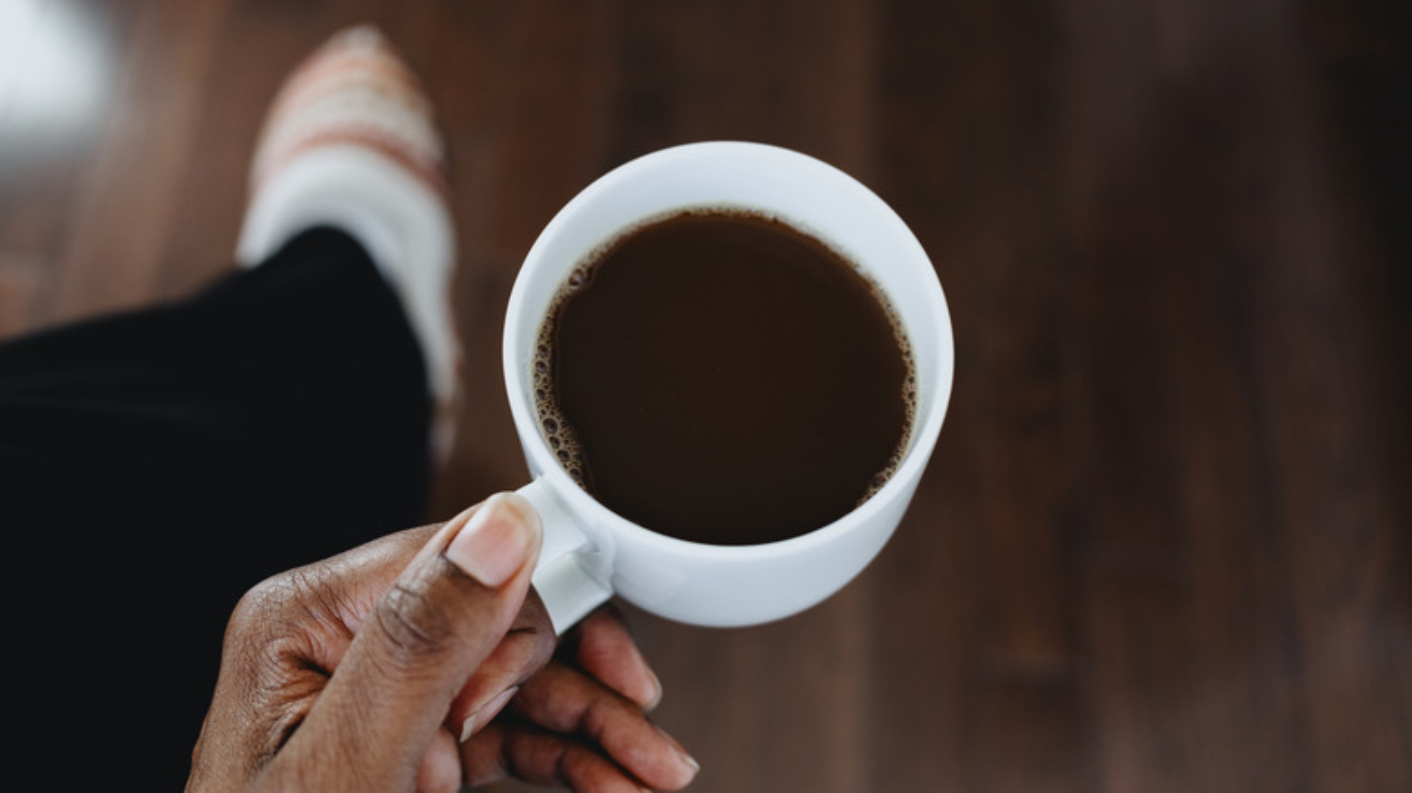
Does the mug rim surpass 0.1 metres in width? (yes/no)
no
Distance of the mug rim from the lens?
0.245 metres
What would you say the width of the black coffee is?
0.078 metres
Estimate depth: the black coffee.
0.291 metres
